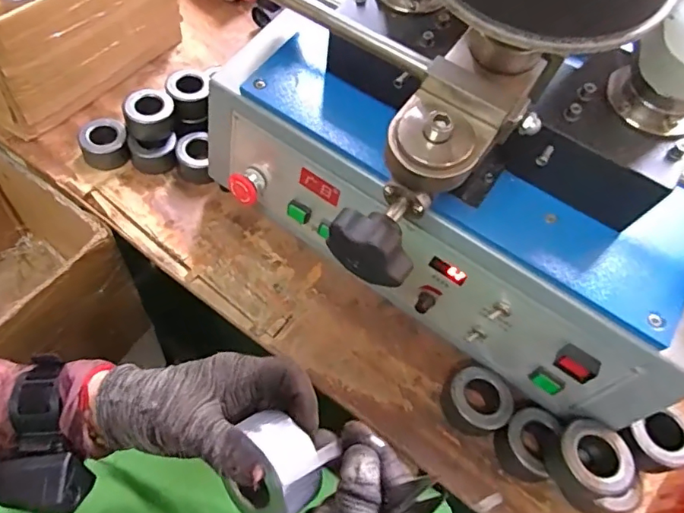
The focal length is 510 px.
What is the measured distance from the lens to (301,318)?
1.914 ft

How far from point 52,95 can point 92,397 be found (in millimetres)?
458

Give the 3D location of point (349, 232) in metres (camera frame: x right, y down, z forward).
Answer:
(0.003, -0.016, 0.347)

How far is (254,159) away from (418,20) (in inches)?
8.70

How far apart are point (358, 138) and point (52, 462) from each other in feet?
1.208

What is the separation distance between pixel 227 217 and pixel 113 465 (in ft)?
0.986

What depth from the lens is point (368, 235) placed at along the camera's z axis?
1.137 ft

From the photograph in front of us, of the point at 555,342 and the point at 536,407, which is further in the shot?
the point at 536,407

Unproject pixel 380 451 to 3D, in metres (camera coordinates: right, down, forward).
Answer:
(0.021, 0.117, 0.324)

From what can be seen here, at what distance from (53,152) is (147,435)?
0.475 metres

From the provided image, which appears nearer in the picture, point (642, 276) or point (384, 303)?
point (642, 276)

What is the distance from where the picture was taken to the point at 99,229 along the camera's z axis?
1.913 feet

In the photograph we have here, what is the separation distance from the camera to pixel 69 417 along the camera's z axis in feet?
1.043

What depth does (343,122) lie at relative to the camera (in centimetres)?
50.9

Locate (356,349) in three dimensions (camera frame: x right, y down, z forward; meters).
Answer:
(0.012, 0.101, 0.577)

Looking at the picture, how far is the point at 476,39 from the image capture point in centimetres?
37.6

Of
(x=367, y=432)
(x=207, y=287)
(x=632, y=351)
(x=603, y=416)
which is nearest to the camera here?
(x=367, y=432)

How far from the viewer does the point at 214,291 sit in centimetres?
58.1

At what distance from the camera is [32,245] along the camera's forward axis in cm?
85.1

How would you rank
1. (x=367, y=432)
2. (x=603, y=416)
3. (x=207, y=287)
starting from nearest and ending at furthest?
(x=367, y=432) → (x=603, y=416) → (x=207, y=287)

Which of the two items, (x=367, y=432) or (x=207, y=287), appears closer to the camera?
(x=367, y=432)

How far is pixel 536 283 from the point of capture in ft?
1.489

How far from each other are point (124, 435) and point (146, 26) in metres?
0.591
